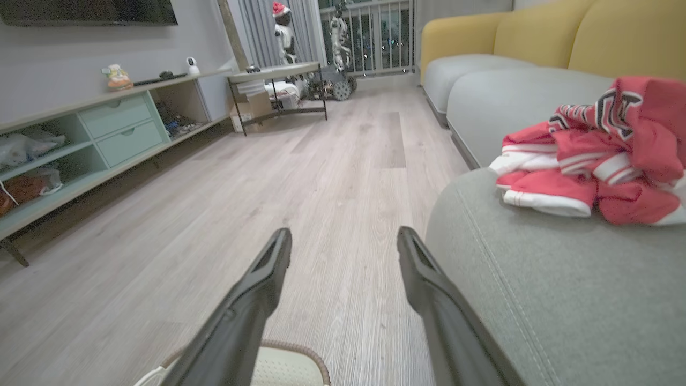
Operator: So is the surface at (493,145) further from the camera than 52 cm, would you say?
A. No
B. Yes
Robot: B.
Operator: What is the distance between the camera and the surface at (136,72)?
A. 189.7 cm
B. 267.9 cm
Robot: A.
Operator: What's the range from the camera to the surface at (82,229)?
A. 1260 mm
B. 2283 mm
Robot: A.
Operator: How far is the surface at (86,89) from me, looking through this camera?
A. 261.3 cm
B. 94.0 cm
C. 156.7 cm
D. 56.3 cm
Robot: C.
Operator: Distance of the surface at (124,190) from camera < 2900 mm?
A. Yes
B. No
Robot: A.
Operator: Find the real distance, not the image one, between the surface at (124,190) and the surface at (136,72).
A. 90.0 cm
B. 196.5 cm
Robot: A.
